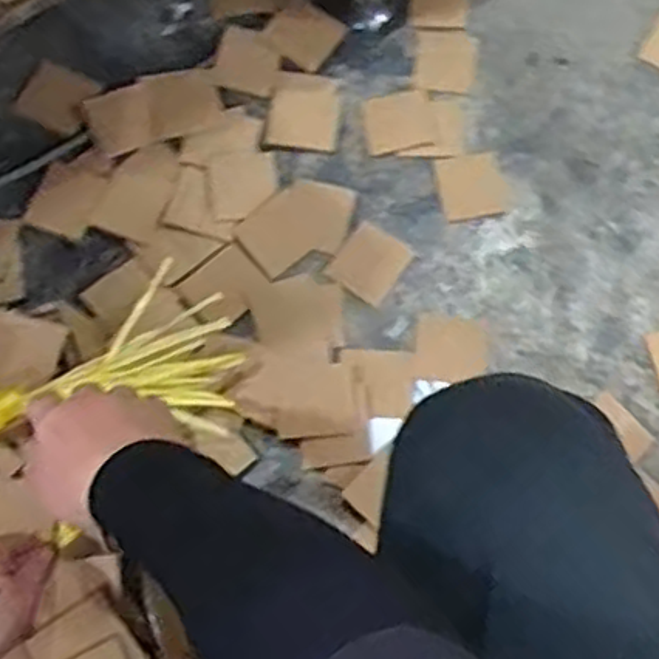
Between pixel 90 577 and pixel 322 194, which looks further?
pixel 322 194

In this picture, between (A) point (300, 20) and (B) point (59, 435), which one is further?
(A) point (300, 20)

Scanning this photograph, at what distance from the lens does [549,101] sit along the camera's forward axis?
34.57 inches

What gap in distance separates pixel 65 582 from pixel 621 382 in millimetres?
499

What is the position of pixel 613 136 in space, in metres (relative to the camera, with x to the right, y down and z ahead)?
(0.293, -0.199, 0.862)

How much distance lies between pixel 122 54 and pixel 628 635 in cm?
81.8

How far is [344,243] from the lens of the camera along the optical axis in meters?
0.870

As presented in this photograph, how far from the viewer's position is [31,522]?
0.718 m

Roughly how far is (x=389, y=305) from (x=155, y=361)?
226 millimetres

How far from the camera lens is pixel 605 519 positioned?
0.393 meters

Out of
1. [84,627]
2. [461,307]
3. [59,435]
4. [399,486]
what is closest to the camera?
[399,486]

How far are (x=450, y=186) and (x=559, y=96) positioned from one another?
0.501 ft

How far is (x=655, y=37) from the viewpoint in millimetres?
881

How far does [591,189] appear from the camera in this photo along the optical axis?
858 mm

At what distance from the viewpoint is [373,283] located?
859 millimetres

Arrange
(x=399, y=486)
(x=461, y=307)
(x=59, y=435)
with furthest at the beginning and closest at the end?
(x=461, y=307)
(x=59, y=435)
(x=399, y=486)

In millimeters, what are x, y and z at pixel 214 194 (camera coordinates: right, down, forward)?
(-112, -135, 883)

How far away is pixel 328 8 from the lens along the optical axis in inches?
36.03

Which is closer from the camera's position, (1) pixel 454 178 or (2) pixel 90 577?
(2) pixel 90 577

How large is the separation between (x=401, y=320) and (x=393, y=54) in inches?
11.40

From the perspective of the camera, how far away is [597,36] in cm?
89.5

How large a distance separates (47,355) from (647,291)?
1.775 ft

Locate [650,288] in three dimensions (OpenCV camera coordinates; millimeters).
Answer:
(312, -39, 815)
